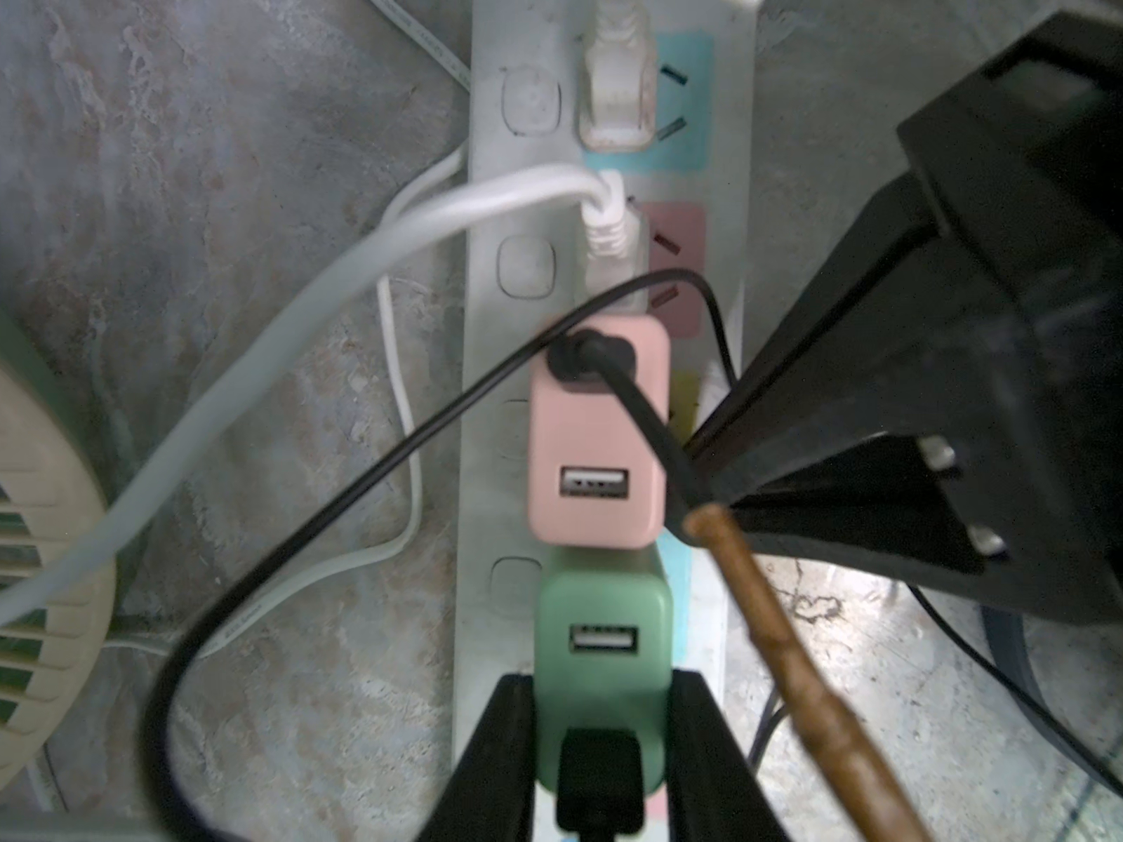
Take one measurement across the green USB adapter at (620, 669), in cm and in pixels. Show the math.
Real size ~ 2.2 cm
Endpoints: (534, 669), (671, 669)
Size in the image = 671 - 534 = 137 px
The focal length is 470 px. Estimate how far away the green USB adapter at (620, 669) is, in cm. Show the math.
Depth = focal length * real size / size in the image = 470 * 2.2 / 137 = 7.5 cm
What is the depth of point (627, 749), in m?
0.072
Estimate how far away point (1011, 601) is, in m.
0.083
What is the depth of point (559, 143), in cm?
13.3
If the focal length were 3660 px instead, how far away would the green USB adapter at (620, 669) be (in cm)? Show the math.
Depth = focal length * real size / size in the image = 3660 * 2.2 / 137 = 58.8 cm
